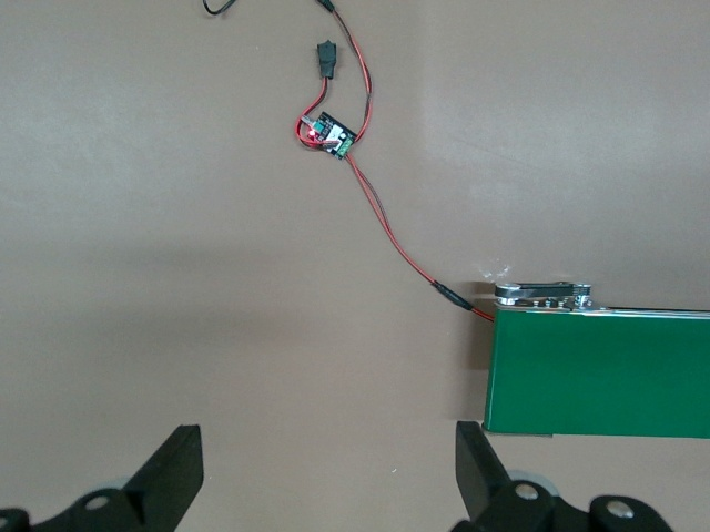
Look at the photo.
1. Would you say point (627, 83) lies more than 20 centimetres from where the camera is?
Yes
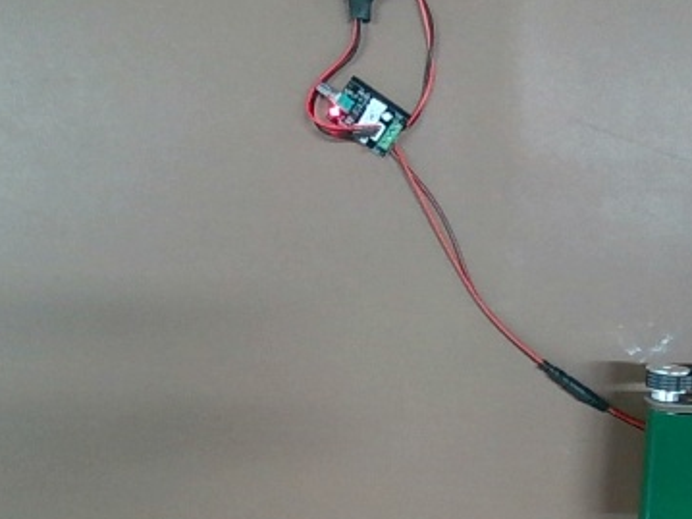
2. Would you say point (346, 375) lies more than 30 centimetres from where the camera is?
Yes
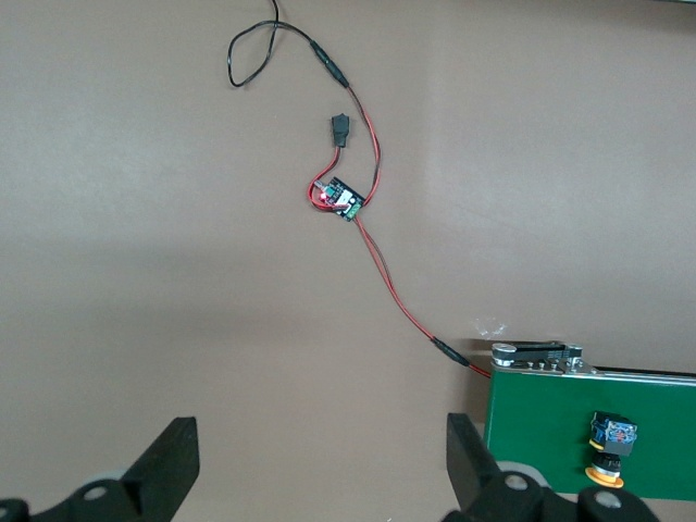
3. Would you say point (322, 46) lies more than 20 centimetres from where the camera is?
Yes
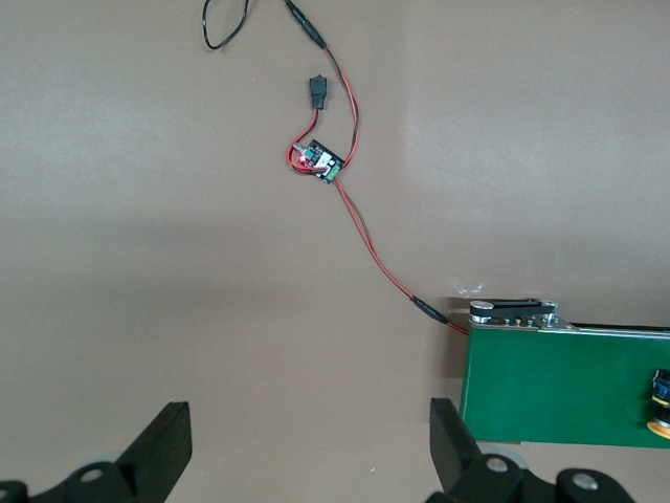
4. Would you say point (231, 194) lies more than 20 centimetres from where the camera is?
Yes
